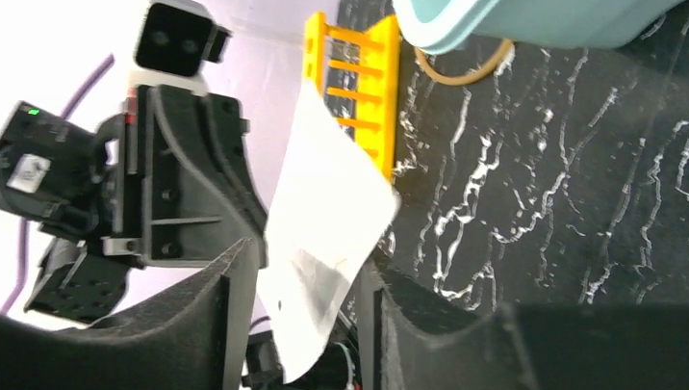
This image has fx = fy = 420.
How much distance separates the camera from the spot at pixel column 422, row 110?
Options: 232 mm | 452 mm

452 mm

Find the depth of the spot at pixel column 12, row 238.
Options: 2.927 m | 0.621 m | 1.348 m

0.621 m

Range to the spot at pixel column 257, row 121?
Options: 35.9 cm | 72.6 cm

72.6 cm

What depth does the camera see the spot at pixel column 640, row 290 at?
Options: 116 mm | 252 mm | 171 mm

252 mm

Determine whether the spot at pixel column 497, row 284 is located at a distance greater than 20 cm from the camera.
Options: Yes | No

Yes

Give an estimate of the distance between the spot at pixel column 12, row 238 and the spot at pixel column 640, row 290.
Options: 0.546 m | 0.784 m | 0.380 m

0.784 m

